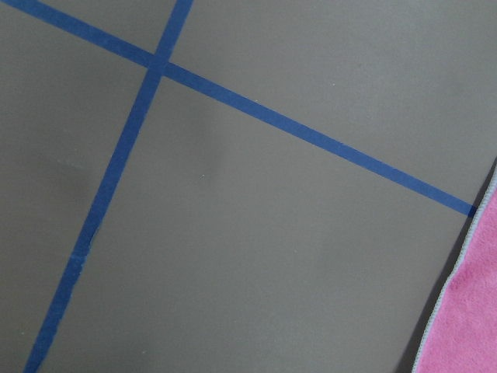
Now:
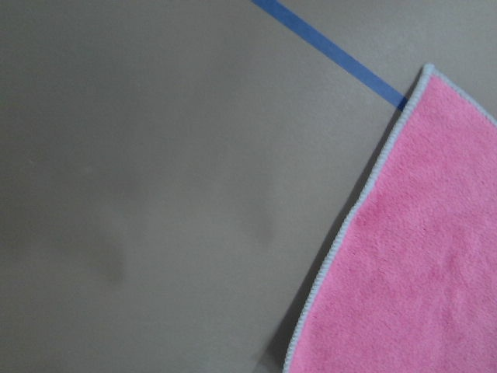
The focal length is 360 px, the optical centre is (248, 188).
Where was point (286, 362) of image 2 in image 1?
out of view
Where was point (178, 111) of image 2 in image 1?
[323, 262]
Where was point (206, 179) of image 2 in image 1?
[346, 305]
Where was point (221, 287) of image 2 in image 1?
out of view
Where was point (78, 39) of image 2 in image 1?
[253, 227]
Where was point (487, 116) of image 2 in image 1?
out of view
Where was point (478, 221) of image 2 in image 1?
out of view
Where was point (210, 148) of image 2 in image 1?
[346, 283]
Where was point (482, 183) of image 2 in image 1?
out of view
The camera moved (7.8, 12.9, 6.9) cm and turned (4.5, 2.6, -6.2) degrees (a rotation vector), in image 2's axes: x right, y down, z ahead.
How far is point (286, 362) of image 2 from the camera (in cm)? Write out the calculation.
In image 1: out of view, so can't triangulate
Estimated depth ≈ 22.7 cm
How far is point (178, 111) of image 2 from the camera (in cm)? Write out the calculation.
In image 1: (323, 262)
Lens distortion: small
Corrected for the turn = (323, 262) rotated by (-4.5, -2.6, 6.2) degrees = (297, 298)
Disparity in y = 298 - 111 = 187 px
Pixels from centre = 298 - 188 = 110 px
Depth = (focal length * move down - pixels from centre * move ahead) / disparity = (360 * 12.9 - 110 * 6.9) / 187 = (4644 - 759) / 187 = 3885 / 187 = 20.8 cm
